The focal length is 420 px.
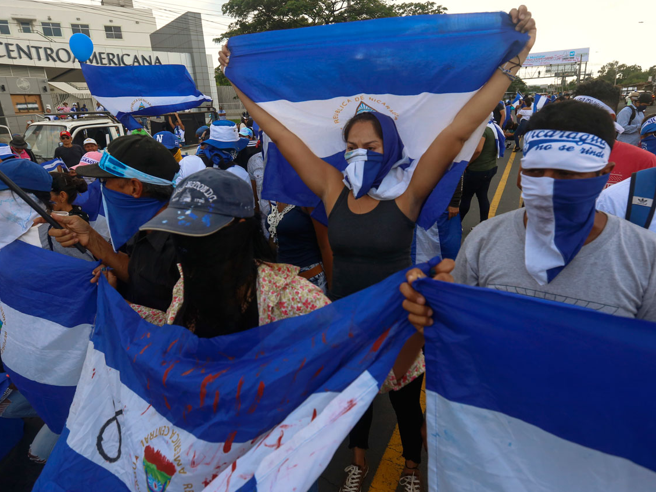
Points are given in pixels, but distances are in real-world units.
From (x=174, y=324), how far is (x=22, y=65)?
37319 mm

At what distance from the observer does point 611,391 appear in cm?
111

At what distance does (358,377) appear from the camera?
53.1 inches

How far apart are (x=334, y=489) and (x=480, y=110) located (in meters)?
2.24

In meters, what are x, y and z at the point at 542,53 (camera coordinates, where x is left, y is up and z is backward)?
(-31.98, 28.75, -62.93)

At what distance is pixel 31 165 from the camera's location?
8.27 ft

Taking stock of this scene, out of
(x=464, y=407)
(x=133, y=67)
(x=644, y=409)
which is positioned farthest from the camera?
(x=133, y=67)

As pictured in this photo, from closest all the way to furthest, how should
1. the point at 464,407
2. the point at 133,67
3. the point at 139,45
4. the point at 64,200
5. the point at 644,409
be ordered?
the point at 644,409 < the point at 464,407 < the point at 64,200 < the point at 133,67 < the point at 139,45

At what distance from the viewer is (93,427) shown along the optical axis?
1.74 meters

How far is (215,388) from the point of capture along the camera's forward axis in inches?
56.2

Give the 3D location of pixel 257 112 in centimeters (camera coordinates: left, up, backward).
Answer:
(43, 81, -252)

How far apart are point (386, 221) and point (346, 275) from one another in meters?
0.35

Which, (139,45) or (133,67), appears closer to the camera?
(133,67)

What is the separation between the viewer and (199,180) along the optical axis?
1.51 meters

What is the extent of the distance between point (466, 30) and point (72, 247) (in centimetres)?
245

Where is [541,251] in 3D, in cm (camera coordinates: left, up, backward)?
(-71, -2, -141)

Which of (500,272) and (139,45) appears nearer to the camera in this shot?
(500,272)

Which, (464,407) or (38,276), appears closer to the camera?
(464,407)

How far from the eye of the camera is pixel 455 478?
1349 millimetres

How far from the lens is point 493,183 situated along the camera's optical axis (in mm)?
10520

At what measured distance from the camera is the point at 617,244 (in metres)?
1.33

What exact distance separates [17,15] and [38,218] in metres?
42.3

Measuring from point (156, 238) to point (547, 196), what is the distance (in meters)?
1.64
